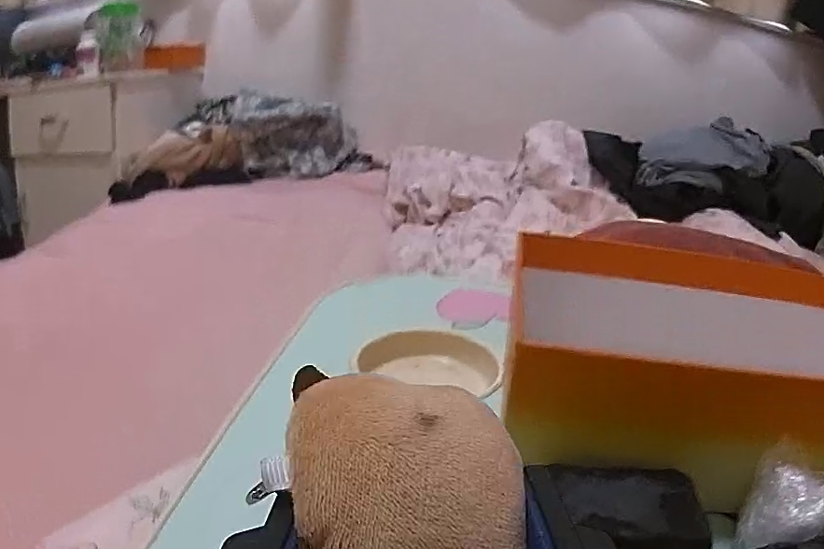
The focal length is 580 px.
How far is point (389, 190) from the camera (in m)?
1.22
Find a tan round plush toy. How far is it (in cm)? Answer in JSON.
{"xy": [409, 502], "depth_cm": 9.2}
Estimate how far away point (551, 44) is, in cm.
130.1
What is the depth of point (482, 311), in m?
0.37
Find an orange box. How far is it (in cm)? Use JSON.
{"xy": [595, 368], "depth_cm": 18.0}
